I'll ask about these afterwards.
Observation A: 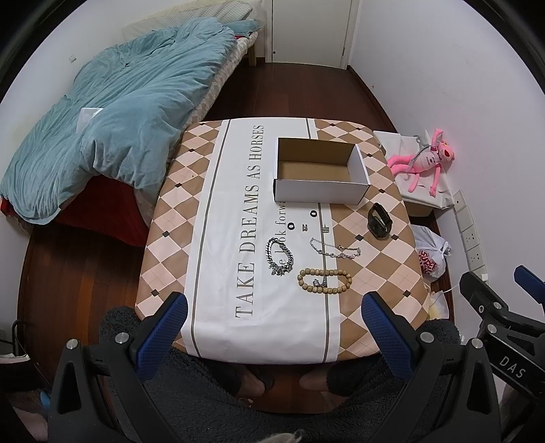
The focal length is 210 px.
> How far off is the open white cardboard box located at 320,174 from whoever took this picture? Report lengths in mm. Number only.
449
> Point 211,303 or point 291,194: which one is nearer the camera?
point 211,303
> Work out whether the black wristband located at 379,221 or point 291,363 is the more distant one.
black wristband located at 379,221
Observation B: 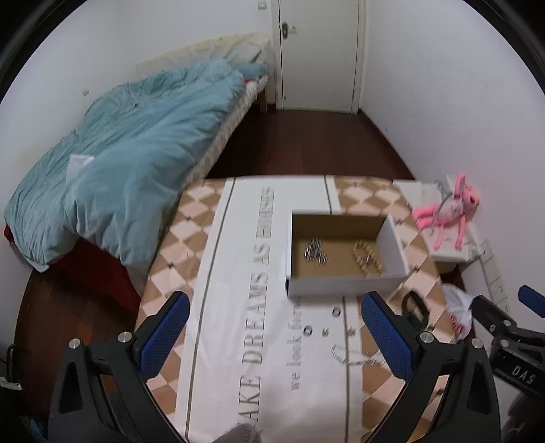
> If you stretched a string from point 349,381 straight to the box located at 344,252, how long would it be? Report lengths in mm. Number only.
225
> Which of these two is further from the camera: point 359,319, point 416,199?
point 416,199
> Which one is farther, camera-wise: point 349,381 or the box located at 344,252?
box located at 344,252
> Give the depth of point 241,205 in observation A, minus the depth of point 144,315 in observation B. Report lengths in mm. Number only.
117
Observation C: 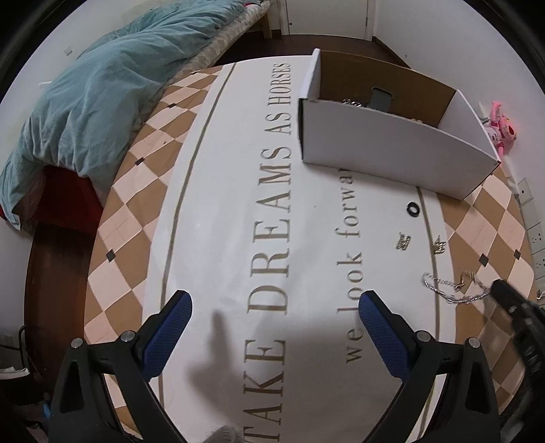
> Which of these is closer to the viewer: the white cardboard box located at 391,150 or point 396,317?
point 396,317
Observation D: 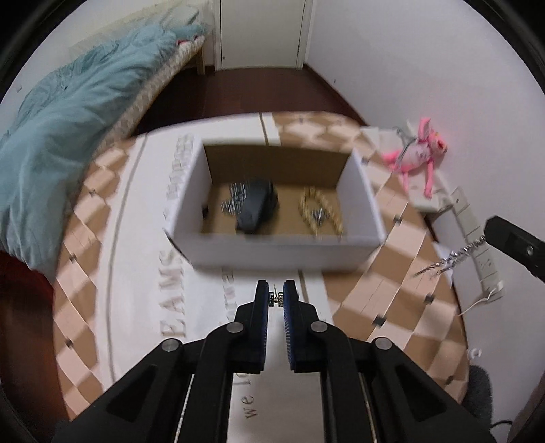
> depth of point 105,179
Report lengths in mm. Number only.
262
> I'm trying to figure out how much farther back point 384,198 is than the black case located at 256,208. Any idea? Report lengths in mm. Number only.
87
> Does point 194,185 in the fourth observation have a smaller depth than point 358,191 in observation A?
yes
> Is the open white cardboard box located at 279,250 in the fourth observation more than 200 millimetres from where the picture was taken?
no
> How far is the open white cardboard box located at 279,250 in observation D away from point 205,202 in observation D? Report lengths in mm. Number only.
124
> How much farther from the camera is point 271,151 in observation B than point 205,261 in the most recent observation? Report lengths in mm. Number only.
1256
